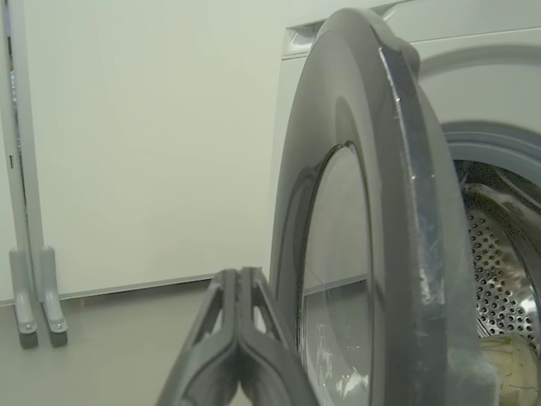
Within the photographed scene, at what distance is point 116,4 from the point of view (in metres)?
1.18

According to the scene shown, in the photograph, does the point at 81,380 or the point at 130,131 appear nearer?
the point at 81,380

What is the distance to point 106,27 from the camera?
1174 millimetres

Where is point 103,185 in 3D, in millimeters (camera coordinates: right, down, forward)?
(-515, -56, 1243)

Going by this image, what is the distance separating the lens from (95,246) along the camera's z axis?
1.26 metres

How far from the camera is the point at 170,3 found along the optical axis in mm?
1237

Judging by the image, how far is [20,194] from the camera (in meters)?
1.15

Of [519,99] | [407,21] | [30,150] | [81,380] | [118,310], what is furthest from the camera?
[118,310]

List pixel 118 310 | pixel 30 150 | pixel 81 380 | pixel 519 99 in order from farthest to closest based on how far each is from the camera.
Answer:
pixel 118 310 > pixel 30 150 > pixel 81 380 > pixel 519 99

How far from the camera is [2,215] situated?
3.746 ft

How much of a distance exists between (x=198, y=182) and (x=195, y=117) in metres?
0.21

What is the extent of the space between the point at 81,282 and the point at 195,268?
39.5 centimetres

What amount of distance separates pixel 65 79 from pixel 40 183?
303mm

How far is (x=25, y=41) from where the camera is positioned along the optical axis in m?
1.10

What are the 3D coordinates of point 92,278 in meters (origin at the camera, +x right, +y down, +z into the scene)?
(-0.585, 0.245, 1.277)

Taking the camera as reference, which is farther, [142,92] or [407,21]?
[142,92]

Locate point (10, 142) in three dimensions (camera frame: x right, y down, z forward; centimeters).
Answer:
(-72.9, -17.0, 111.8)

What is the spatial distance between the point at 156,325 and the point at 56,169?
1.856 feet

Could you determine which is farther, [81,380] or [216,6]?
[216,6]

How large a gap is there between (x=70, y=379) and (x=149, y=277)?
0.47 meters

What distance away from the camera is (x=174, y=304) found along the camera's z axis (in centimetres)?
143.5

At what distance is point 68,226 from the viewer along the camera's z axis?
1214 millimetres

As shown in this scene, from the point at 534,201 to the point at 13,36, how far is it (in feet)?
4.09
